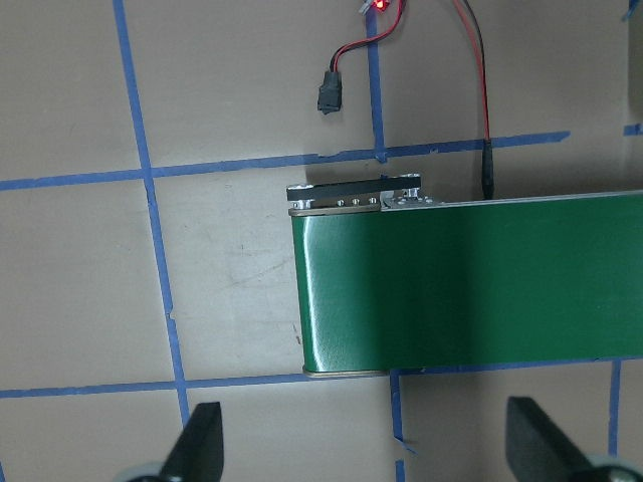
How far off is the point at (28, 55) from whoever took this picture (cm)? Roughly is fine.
46 cm.
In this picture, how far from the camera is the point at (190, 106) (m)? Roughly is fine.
0.46 m.
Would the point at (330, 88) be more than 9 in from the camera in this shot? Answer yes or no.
Yes.
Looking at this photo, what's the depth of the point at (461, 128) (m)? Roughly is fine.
0.46 m.
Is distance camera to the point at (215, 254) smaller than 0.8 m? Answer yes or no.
Yes.
